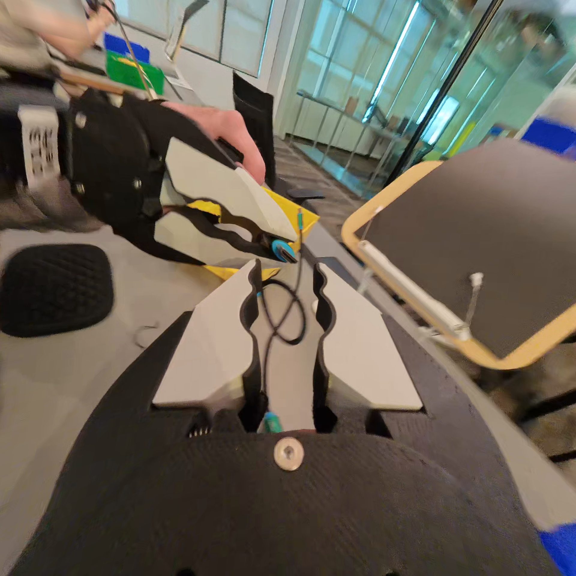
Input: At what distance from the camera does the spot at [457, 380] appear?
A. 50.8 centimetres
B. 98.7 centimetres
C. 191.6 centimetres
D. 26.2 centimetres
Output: A
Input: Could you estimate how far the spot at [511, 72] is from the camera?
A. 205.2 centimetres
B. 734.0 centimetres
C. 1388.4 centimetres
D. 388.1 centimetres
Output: D
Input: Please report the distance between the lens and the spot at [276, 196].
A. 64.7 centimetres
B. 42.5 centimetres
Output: A
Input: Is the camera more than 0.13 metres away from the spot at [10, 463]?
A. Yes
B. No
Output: A
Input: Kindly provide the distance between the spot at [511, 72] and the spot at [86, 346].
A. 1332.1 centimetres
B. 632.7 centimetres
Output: B
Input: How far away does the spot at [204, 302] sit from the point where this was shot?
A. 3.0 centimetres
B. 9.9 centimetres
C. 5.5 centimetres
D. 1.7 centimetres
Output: B
